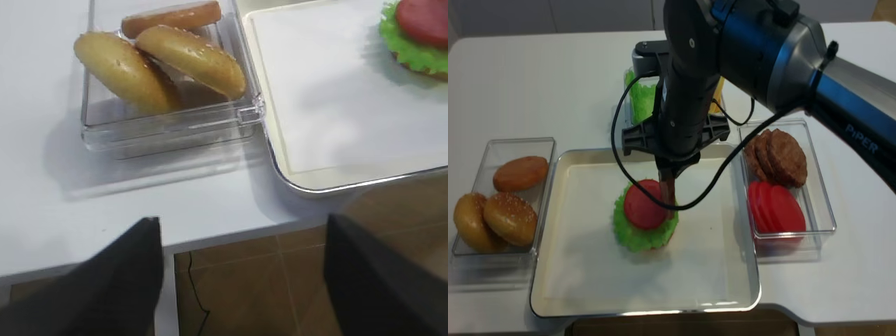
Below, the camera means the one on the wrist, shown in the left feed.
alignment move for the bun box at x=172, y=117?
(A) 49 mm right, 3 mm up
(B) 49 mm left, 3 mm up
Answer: (B) 49 mm left, 3 mm up
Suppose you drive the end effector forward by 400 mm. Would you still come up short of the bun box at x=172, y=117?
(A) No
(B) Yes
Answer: (A) No
